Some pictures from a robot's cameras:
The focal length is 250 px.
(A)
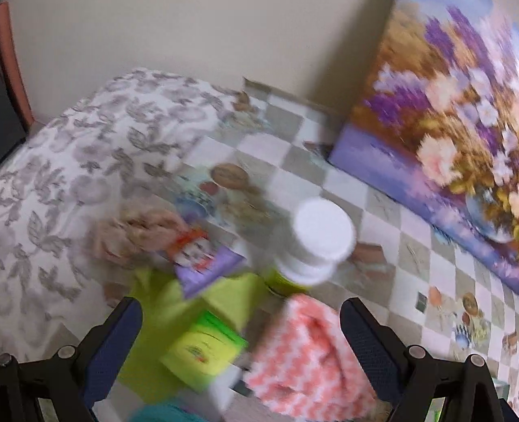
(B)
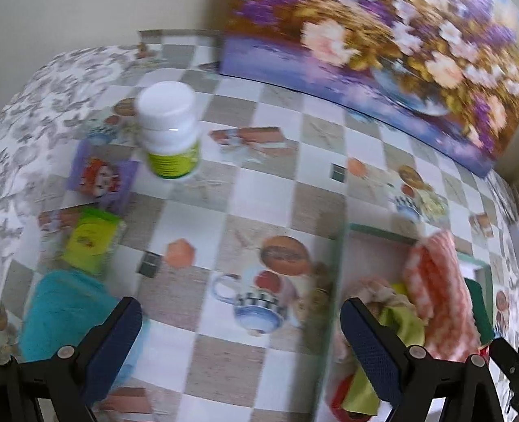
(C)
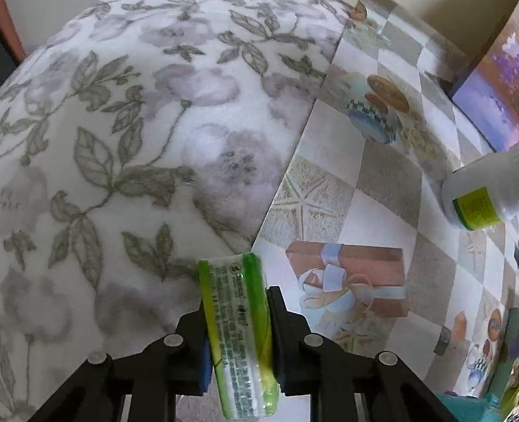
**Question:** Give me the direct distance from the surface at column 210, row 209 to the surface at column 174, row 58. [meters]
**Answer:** 0.137

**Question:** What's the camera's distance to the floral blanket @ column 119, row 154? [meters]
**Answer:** 0.139

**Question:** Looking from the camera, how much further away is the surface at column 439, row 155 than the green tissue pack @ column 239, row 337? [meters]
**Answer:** 0.125

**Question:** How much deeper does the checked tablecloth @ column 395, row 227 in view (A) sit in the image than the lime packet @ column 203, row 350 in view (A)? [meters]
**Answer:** 0.150

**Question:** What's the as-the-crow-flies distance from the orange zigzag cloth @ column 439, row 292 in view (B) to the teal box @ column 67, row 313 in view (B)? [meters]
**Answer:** 0.327

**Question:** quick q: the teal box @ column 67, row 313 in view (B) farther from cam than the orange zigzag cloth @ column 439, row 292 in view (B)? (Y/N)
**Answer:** N

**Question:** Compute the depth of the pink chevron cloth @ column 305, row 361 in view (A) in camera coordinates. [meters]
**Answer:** 0.165

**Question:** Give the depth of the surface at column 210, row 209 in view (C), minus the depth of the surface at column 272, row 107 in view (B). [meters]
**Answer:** -0.202

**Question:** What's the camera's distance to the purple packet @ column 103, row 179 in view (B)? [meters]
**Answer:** 0.217

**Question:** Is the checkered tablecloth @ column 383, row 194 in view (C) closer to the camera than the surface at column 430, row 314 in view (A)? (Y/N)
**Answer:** Y

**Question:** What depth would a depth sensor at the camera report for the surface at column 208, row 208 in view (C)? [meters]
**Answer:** 0.141

